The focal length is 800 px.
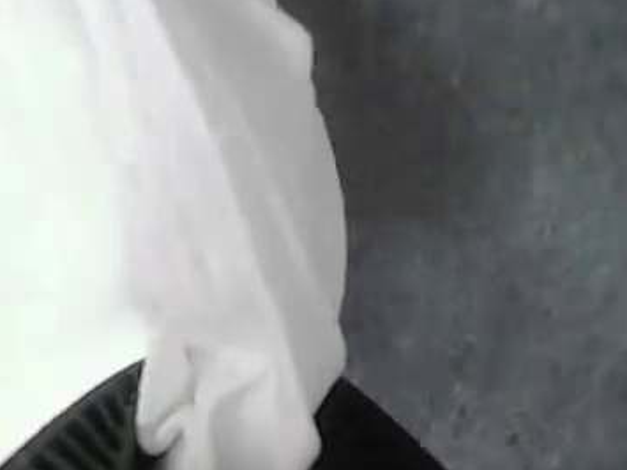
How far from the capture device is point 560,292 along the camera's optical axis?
15.6 centimetres

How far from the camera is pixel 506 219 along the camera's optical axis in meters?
0.15

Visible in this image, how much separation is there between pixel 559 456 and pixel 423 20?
0.311 ft

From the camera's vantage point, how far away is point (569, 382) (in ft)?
0.54

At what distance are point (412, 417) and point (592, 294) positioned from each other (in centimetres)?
4.3

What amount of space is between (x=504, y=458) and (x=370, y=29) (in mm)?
93

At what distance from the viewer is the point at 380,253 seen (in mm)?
153

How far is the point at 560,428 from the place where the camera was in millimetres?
168

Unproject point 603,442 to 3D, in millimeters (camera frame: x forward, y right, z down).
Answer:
(169, 60, 43)

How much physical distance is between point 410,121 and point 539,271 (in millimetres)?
39

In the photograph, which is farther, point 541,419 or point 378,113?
point 541,419

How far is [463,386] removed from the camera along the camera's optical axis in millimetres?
164

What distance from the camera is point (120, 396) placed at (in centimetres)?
11.5

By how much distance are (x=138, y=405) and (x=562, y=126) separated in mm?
86

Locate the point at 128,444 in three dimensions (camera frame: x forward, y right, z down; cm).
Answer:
(10.6, -2.5, 2.8)

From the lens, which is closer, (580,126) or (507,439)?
(580,126)

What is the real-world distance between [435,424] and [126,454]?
0.08 m

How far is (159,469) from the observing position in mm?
113

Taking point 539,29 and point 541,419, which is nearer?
point 539,29

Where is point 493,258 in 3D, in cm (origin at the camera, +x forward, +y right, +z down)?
(15.3, 3.4, 0.5)

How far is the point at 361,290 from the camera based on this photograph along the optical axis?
0.512 ft
